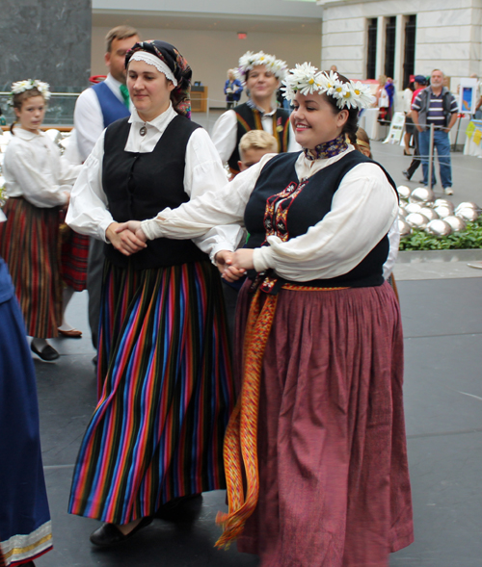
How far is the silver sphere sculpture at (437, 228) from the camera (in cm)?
827.3
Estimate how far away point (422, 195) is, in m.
9.352
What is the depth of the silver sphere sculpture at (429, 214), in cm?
858.6
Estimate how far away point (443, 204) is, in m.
8.938
